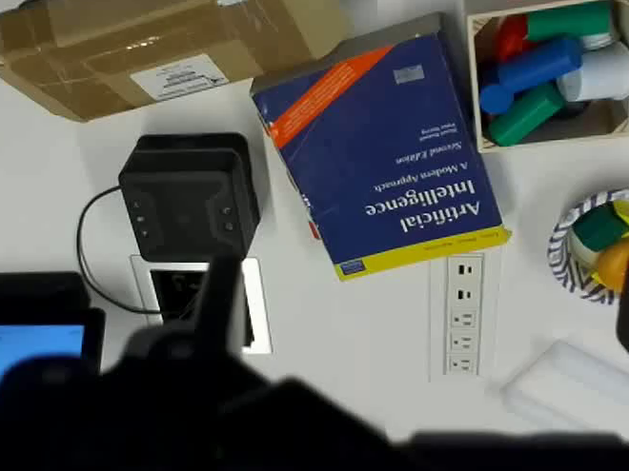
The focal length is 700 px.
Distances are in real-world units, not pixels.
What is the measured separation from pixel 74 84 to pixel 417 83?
305 mm

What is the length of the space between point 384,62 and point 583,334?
0.423 metres

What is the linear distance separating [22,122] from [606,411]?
0.772 m

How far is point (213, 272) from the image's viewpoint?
5.73 inches

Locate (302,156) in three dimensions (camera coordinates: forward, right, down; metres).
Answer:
(0.665, -0.012, -0.076)

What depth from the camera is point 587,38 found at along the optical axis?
21.87 inches

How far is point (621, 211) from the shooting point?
67.7 cm

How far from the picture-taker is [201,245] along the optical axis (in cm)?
71.8

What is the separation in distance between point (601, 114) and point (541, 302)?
0.262 meters

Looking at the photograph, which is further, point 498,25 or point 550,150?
point 550,150

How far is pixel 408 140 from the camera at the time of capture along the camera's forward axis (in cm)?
64.4

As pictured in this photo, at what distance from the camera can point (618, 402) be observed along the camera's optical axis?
0.880 meters

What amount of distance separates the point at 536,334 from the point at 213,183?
42.4 cm

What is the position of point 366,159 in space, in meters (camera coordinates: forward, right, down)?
(0.661, 0.049, -0.073)

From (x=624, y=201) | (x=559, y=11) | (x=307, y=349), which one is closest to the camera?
(x=559, y=11)

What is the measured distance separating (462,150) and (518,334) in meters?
0.290

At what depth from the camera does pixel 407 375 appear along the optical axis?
901mm

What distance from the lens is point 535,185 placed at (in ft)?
2.317

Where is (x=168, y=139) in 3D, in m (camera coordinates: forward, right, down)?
(0.722, -0.153, -0.101)

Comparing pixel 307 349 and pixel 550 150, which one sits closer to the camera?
pixel 550 150

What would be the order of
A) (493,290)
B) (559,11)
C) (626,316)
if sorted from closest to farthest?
1. (626,316)
2. (559,11)
3. (493,290)

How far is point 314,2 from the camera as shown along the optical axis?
544mm

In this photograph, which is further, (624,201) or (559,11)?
(624,201)
